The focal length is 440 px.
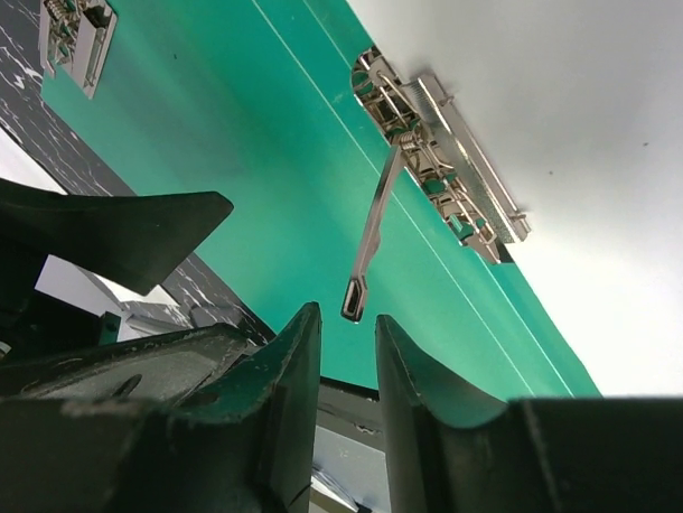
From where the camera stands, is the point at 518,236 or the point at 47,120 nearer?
the point at 518,236

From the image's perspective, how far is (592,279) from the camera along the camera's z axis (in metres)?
0.160

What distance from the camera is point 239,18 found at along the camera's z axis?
0.545 ft

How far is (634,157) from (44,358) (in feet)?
0.621

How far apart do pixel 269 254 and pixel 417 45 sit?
0.624 ft

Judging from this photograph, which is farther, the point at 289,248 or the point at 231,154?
the point at 289,248

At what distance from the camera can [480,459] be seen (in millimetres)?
46

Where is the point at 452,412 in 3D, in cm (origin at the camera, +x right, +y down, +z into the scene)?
(1.6, 2.2, 6.1)

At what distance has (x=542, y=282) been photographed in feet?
0.572

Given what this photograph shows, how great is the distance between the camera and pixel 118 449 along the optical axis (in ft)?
0.104

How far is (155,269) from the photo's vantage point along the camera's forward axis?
23.6 centimetres

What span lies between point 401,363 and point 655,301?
0.377ft

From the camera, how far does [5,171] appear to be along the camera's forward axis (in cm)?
52.3

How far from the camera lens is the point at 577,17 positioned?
0.348 feet

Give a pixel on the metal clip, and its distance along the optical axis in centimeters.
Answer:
(446, 157), 15.1 centimeters

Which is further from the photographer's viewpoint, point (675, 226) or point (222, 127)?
point (222, 127)

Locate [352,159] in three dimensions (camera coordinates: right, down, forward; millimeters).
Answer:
(5, -41, 186)

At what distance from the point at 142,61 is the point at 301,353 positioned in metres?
0.188
